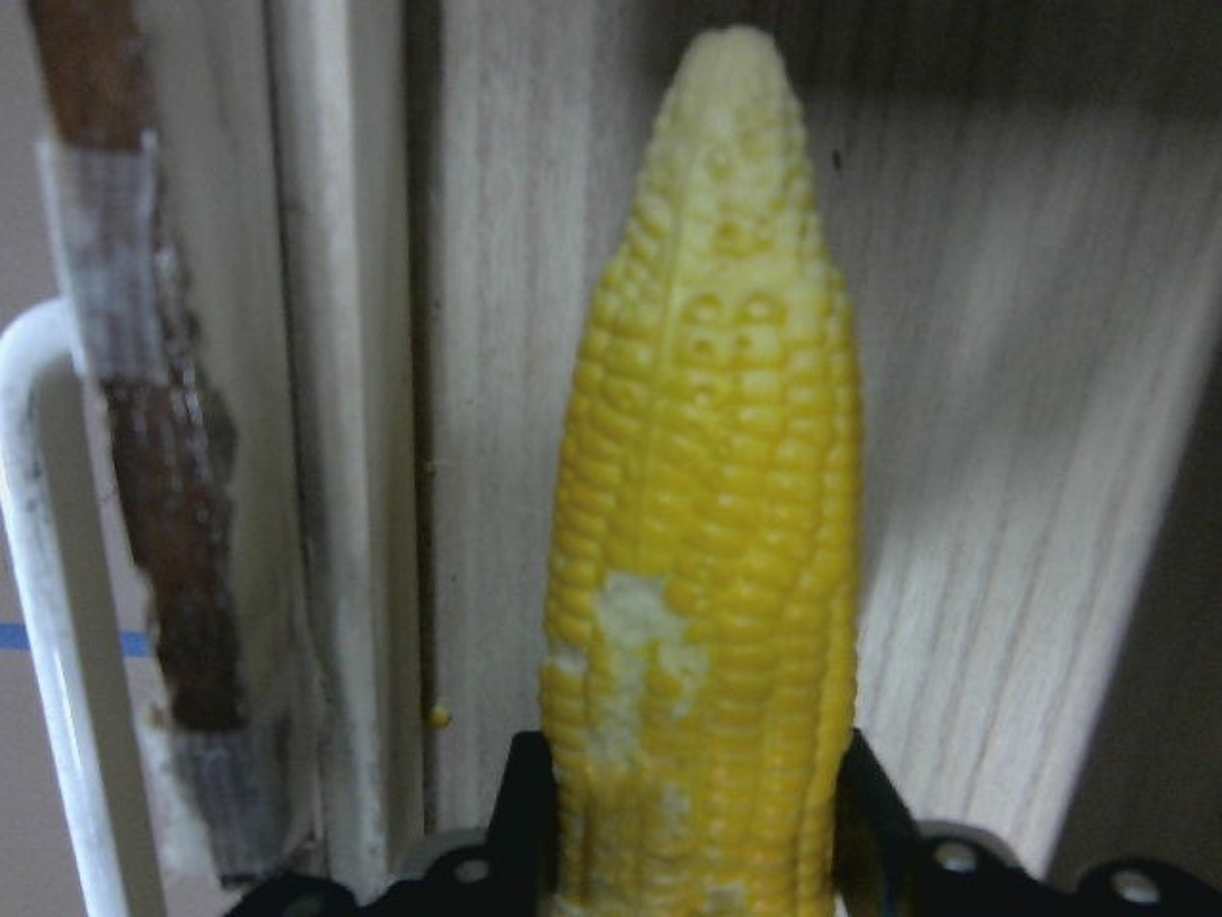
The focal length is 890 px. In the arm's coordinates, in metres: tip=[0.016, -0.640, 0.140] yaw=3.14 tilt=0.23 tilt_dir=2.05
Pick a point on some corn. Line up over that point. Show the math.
Corn: at (701, 597)
Where the gripper would land: (684, 779)
Offset right in the picture ≈ -0.003 m
Offset up in the picture ≈ 0.051 m
Picture right, in the arm's axes = (cos(yaw), sin(yaw)) = (cos(3.14), sin(3.14)) = (-1.000, 0.002)
Picture up, in the arm's axes = (-sin(yaw), cos(yaw)) = (-0.002, -1.000)
Move = offset right * picture right + offset up * picture up = -0.003 * (-1.000, 0.002) + 0.051 * (-0.002, -1.000) = (0.003, -0.051) m
New position = tip + move = (0.016, -0.640) + (0.003, -0.051) = (0.019, -0.691) m
Length of the move = sqrt(0.003^2 + (-0.051)^2) = 0.051 m
Already lined up (within 0.02 m)? 0.051 >= 0.02, so no
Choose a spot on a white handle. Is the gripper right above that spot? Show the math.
White handle: at (48, 497)
Where the gripper would land: (684, 779)
Offset right in the picture ≈ -0.094 m
Offset up in the picture ≈ 0.063 m
Picture right, in the arm's axes = (cos(yaw), sin(yaw)) = (cos(3.14), sin(3.14)) = (-1.000, 0.002)
Picture up, in the arm's axes = (-sin(yaw), cos(yaw)) = (-0.002, -1.000)
Move = offset right * picture right + offset up * picture up = -0.094 * (-1.000, 0.002) + 0.063 * (-0.002, -1.000) = (0.094, -0.063) m
New position = tip + move = (0.016, -0.640) + (0.094, -0.063) = (0.110, -0.703) m
Length of the move = sqrt(0.094^2 + (-0.063)^2) = 0.113 m
Lined up (within 0.02 m)? 0.113 >= 0.02, so no
